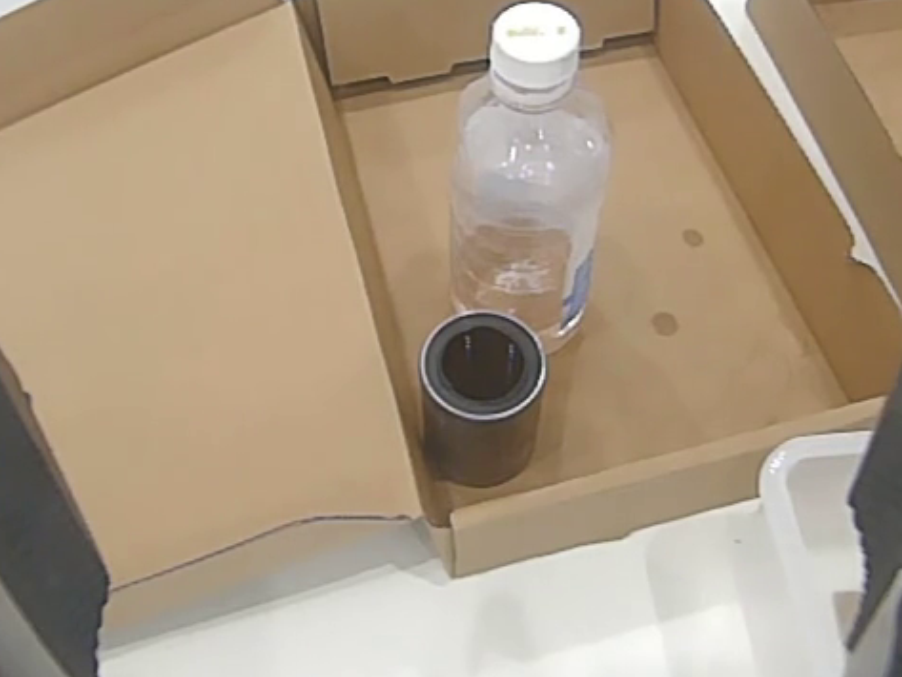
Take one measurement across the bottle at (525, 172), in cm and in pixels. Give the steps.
True size: about 5.8 cm
Edge pixels: (455, 161), (605, 185)
Size in pixels = sqrt((605 - 455)^2 + (185 - 161)^2) = 152 px
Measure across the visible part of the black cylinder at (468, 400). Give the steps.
True size: about 4.5 cm
Edge pixels: (424, 400), (540, 400)
Size in pixels = 540 - 424 = 116 px
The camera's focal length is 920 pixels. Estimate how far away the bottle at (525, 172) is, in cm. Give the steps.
Distance = focal length * true size / size in pixels = 920 * 5.8 / 152 = 35.1 cm
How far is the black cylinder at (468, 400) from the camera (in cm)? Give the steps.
Distance = focal length * true size / size in pixels = 920 * 4.5 / 116 = 35.7 cm
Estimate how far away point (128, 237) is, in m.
0.445
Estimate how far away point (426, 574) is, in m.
0.392
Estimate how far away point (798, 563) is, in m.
0.297
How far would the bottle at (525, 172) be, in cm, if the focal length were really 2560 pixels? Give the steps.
Distance = focal length * true size / size in pixels = 2560 * 5.8 / 152 = 97.7 cm
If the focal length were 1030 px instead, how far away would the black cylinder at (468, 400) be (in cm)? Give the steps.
Distance = focal length * true size / size in pixels = 1030 * 4.5 / 116 = 40.0 cm
